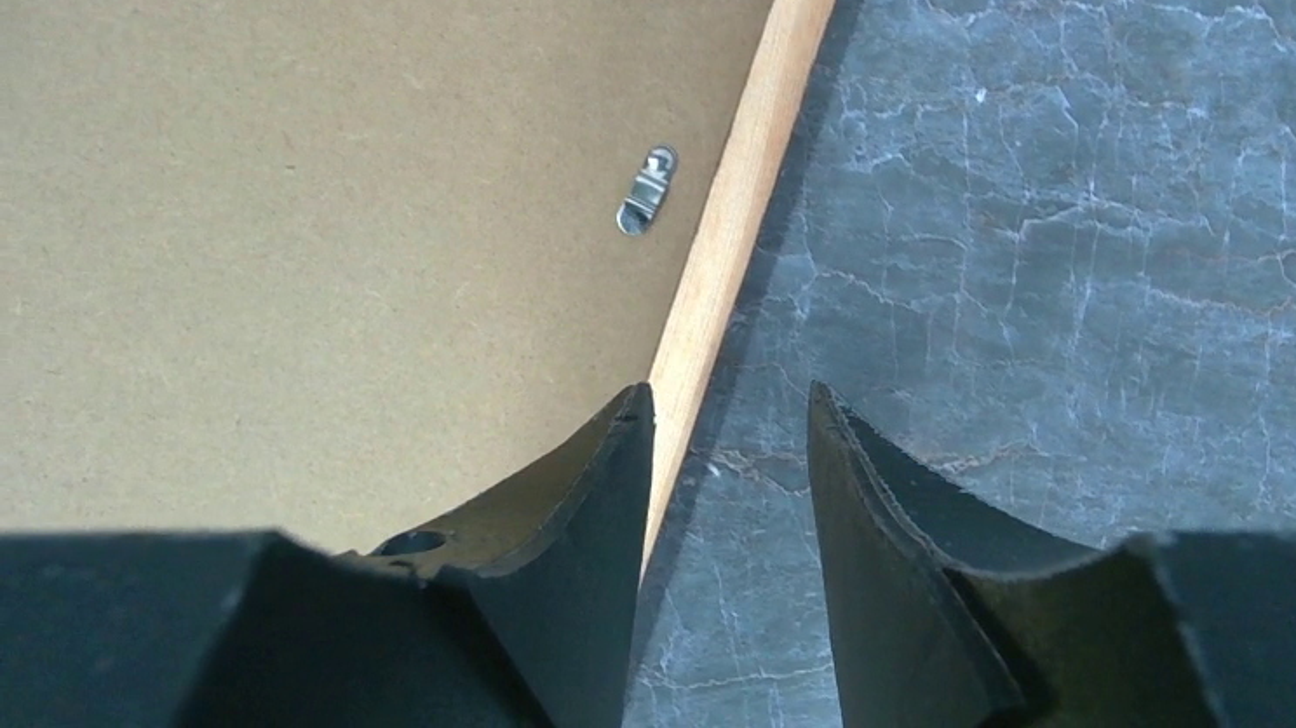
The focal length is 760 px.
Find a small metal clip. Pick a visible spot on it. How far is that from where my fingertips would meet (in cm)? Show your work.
Where the fingertips would meet: at (729, 400), depth ≈ 14.9 cm
Small metal clip: at (654, 178), depth ≈ 19.1 cm
Forward = object depth - fingertip depth = 19.1 - 14.9 = 4.2 cm
Right of the fingertips ≈ -1.9 cm
Down from the fingertips ≈ -5.1 cm
Distance = √(forward² + right² + down²) = √(4.2² + (-1.9)² + (-5.1)²) = 6.9 cm
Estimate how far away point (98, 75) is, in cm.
18.1
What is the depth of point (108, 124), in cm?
18.1
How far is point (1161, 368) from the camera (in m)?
0.211
